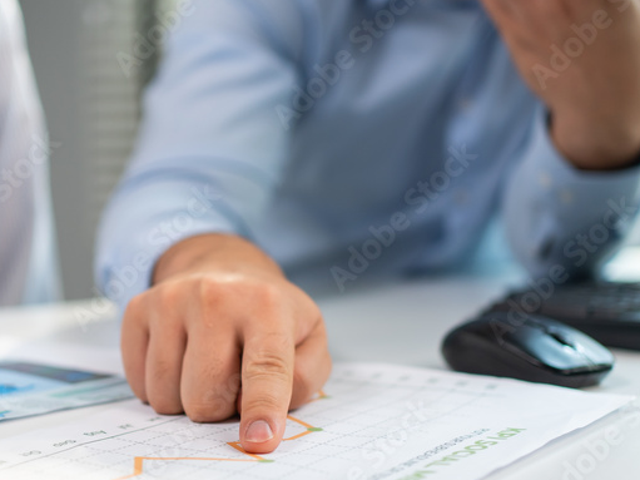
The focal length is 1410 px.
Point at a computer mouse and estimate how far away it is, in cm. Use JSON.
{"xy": [526, 350], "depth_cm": 70.1}
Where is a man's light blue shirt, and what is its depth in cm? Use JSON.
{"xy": [373, 112], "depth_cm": 107.6}
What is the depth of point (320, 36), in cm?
105.2
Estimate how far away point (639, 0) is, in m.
0.881
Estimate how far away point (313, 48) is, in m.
1.060
